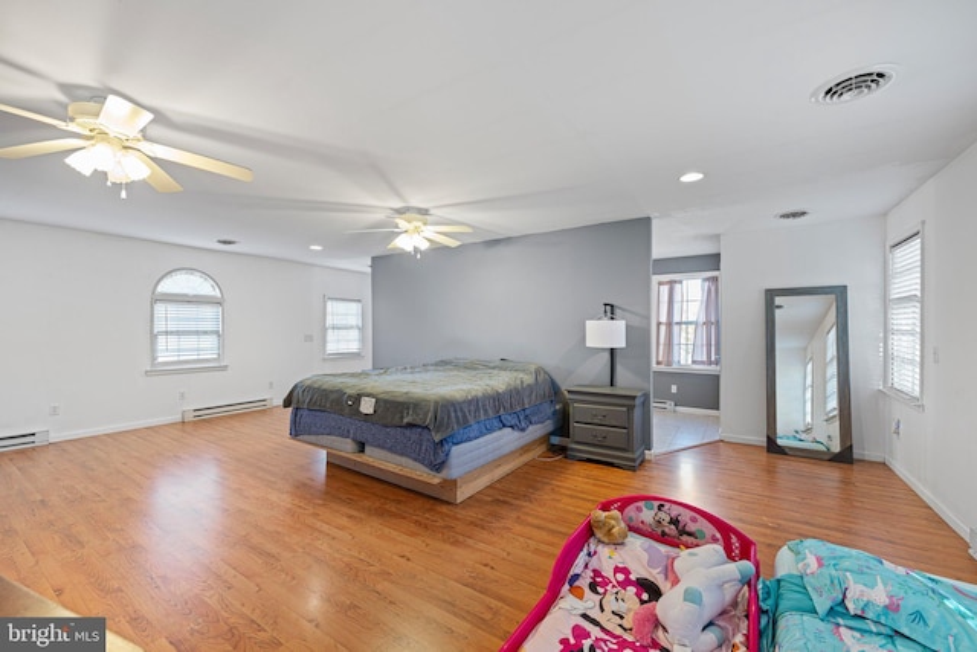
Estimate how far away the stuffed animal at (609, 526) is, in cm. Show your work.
Edge pixels: (590, 527), (628, 527)
Real size ≈ 18.8 cm
Apparent size = 628 - 590 = 38 px
Focal length ≈ 410 px
Distance = focal length * real size / apparent size = 410 * 18.8 / 38 = 202.8 cm
